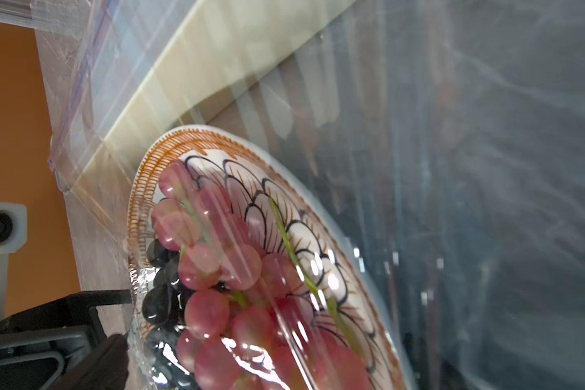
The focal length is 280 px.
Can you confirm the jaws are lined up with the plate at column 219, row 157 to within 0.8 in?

no

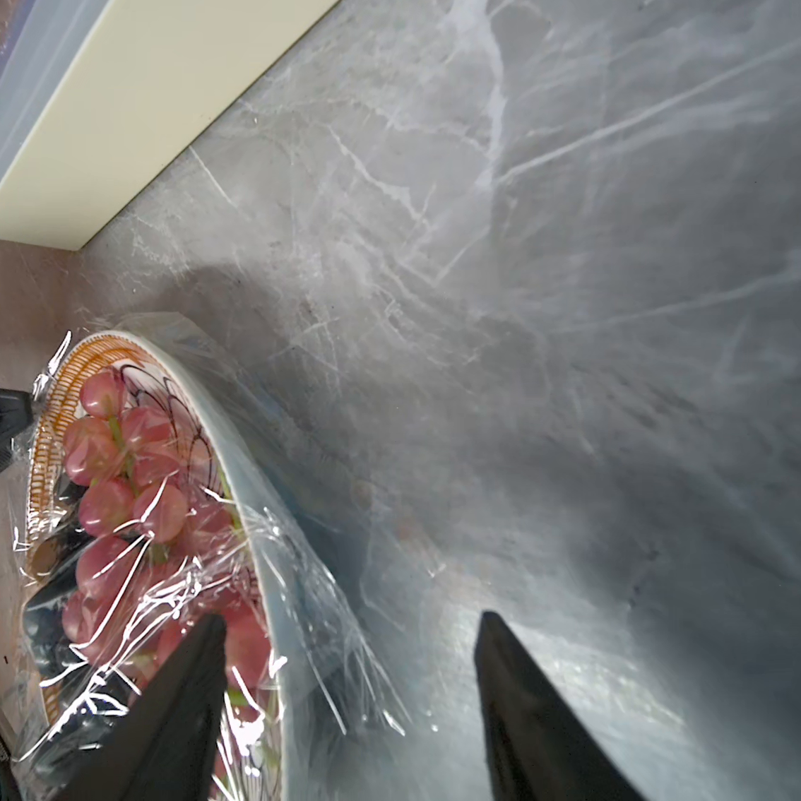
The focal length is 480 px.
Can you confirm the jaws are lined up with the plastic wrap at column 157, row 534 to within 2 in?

no

